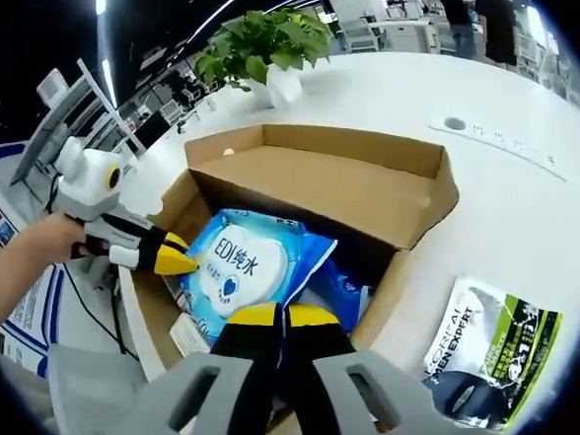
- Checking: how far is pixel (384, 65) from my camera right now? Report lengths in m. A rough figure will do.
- About 0.49 meters
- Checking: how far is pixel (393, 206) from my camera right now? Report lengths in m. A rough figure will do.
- About 0.13 meters
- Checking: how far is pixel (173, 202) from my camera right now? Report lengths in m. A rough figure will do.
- About 0.27 meters
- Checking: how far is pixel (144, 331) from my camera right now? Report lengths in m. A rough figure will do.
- About 0.23 meters
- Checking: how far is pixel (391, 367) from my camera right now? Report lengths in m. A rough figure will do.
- About 0.05 meters
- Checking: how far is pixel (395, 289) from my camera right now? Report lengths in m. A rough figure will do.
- About 0.09 meters
